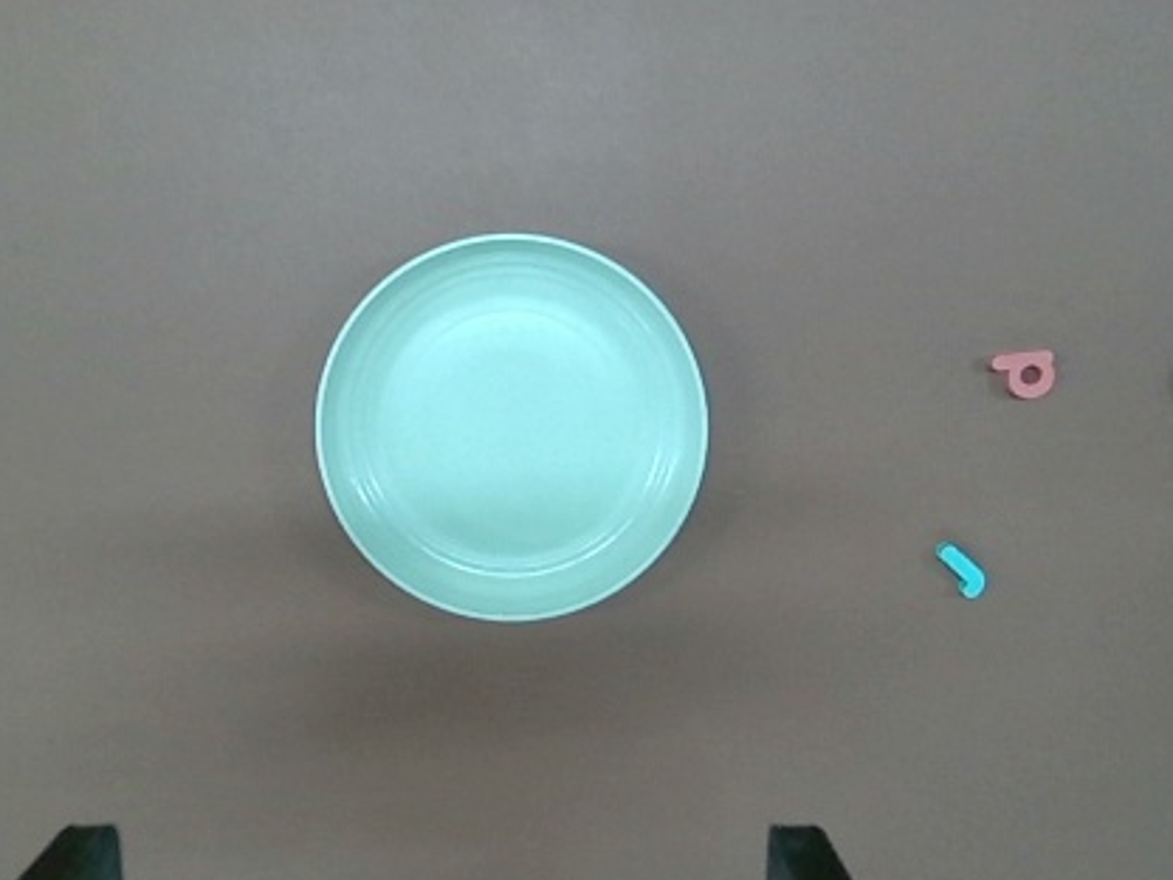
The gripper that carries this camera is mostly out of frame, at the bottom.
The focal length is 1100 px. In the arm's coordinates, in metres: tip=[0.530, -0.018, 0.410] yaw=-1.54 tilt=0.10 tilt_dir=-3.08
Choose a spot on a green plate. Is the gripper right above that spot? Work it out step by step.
Green plate: pixel (511, 430)
Going straight down, the gripper lands at: (493, 408)
Gap right in the picture ~ 0.010 m
Gap up in the picture ~ -0.011 m
Picture right, in the arm's axes = (cos(yaw), sin(yaw)) = (cos(-1.54), sin(-1.54)) = (0.031, -1.000)
Picture up, in the arm's axes = (-sin(yaw), cos(yaw)) = (1.000, 0.031)
Move = gap right * picture right + gap up * picture up = 0.010 * (0.031, -1.000) + (-0.011) * (1.000, 0.031) = (-0.011, -0.010) m
Target = tip + move = (0.530, -0.018) + (-0.011, -0.010) = (0.519, -0.028) m
Distance to move = sqrt((-0.011)**2 + (-0.010)**2) = 0.015 m
Lined up (within 0.02 m)? 0.015 < 0.02, so yes
